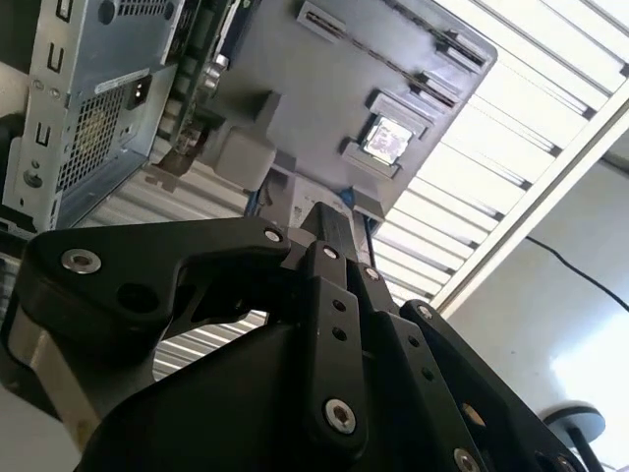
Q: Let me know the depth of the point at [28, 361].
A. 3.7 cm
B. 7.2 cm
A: B. 7.2 cm
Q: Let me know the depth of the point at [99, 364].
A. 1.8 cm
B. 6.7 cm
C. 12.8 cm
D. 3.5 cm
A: B. 6.7 cm
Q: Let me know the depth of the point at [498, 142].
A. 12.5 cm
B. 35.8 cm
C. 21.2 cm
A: B. 35.8 cm
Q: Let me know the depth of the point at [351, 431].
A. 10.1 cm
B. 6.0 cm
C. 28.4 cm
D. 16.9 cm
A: B. 6.0 cm
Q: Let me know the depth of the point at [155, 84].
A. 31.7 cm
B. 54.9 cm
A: A. 31.7 cm
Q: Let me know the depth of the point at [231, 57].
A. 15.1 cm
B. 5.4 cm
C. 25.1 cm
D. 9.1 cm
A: C. 25.1 cm
